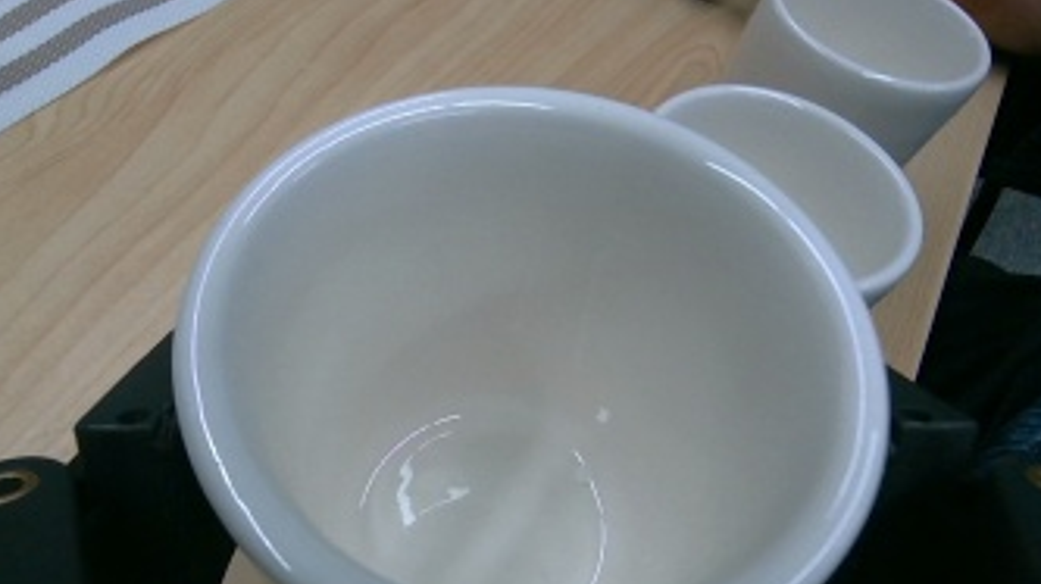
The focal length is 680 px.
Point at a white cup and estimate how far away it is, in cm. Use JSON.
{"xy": [529, 373], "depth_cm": 12.2}
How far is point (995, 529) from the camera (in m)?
0.068
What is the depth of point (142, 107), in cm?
23.1
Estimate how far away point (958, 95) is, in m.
0.177
